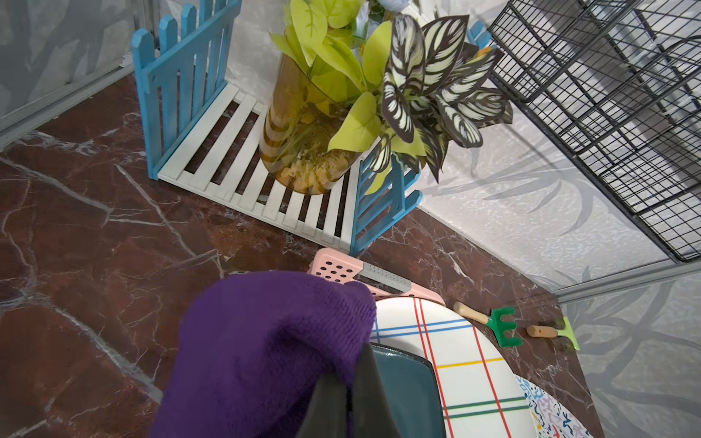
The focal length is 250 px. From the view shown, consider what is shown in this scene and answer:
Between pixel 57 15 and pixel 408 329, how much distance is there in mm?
576

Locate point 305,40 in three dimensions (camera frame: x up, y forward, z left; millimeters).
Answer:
(128, 189, 34)

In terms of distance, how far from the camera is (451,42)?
19.3cm

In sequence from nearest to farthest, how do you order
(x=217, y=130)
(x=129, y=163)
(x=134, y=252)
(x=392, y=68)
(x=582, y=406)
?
(x=392, y=68), (x=134, y=252), (x=129, y=163), (x=217, y=130), (x=582, y=406)

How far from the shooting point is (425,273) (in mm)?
486

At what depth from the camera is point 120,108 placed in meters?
0.32

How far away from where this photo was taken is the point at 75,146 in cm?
27.8

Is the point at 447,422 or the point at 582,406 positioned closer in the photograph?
the point at 447,422

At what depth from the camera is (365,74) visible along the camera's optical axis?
21.3 centimetres

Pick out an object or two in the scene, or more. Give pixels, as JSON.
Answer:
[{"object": "purple cloth", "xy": [265, 341]}]

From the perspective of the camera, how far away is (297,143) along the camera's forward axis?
0.32 m

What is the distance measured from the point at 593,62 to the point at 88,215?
0.65 meters

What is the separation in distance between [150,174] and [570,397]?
2.896 ft

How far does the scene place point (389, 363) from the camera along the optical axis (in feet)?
0.95

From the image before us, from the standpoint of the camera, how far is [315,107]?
0.891ft

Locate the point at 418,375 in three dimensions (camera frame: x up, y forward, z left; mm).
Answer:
(-171, 285, -81)

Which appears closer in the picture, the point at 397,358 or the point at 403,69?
the point at 403,69

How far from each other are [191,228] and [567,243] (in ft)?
2.71
